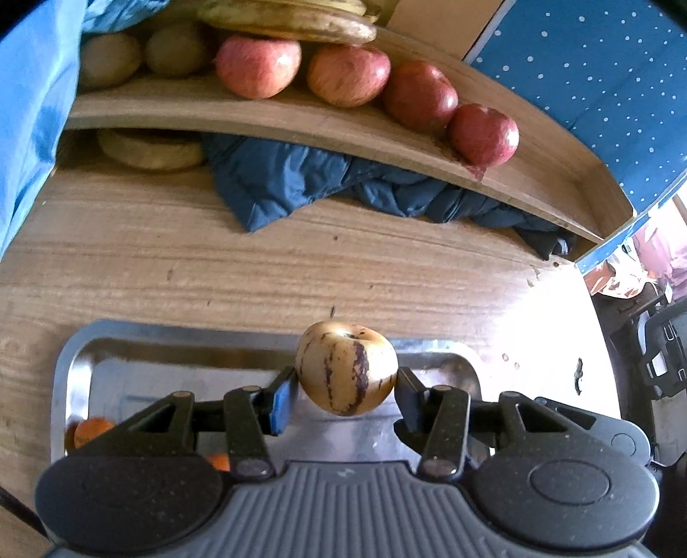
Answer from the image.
### How much distance separates the camera from the surface at (296, 269)?
(A) 45 centimetres
(B) 23 centimetres
(C) 12 centimetres
B

### How far does the surface at (239, 518) lie from the point of view of this shot?
(A) 4 centimetres
(B) 7 centimetres
A

### Camera distance of the surface at (357, 408)?
(A) 13 centimetres
(B) 25 centimetres
(C) 7 centimetres
A

